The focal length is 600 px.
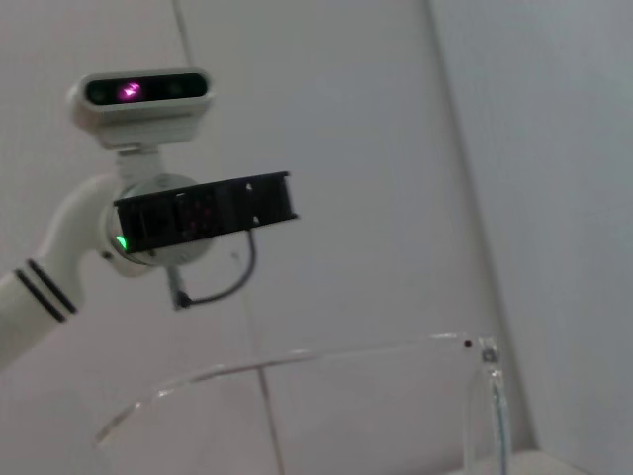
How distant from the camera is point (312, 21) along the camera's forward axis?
867 mm

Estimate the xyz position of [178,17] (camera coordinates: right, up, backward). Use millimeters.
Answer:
(-199, 304, -829)

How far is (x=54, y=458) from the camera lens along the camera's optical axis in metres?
0.76

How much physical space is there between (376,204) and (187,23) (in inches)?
14.38

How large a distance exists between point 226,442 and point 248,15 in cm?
59.1

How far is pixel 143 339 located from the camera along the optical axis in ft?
2.60

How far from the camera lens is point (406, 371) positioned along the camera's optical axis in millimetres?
888

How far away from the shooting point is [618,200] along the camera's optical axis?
0.64 meters

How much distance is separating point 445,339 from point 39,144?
0.63 meters

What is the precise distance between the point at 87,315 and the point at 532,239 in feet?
1.94

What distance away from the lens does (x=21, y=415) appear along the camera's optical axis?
29.78 inches

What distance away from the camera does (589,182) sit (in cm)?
67.5

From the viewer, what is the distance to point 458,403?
0.90 m

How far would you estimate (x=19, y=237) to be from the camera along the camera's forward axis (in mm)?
786

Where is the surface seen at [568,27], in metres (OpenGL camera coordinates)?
(0.266, 0.230, -0.656)

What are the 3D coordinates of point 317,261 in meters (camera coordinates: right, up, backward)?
(-0.008, -0.033, -0.865)

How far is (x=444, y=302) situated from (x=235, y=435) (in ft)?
1.18

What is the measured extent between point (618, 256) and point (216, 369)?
1.696 feet
